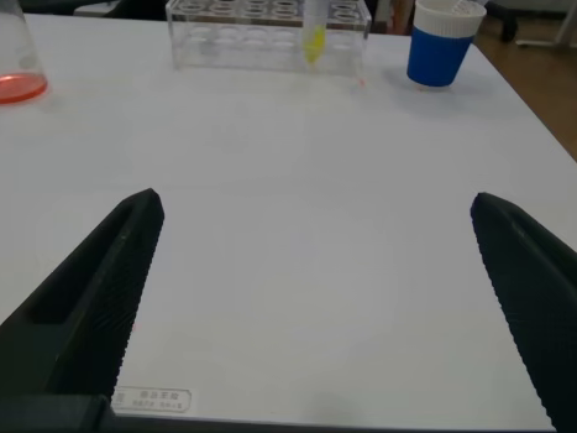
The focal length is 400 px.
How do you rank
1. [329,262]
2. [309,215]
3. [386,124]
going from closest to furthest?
1. [329,262]
2. [309,215]
3. [386,124]

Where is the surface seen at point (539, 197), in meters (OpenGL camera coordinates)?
(0.223, 0.017, -0.355)

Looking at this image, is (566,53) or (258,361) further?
(566,53)

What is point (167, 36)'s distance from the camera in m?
0.58

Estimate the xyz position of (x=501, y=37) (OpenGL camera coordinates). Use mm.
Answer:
(1459, 1225, -2749)

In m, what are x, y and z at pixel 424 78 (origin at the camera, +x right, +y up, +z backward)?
(0.166, 0.169, -0.492)

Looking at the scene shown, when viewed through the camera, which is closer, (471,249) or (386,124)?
(471,249)

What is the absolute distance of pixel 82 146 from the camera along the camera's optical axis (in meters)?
0.38

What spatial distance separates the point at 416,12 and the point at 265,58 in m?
0.19

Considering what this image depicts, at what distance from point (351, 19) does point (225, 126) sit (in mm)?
241

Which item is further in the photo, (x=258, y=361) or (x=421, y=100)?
(x=421, y=100)

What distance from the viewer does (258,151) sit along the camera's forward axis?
0.38m

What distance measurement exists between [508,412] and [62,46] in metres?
0.64

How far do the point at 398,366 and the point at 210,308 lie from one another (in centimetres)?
11.9

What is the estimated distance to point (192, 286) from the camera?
0.27 m

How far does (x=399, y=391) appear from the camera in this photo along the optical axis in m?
0.22

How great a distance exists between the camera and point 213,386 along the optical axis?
0.22 m

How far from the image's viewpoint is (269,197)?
0.34 m

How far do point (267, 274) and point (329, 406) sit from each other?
0.10m

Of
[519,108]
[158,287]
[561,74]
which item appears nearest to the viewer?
[158,287]

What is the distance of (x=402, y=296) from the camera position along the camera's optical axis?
0.882ft

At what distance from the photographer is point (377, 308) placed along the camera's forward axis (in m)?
0.26

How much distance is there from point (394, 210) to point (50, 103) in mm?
380
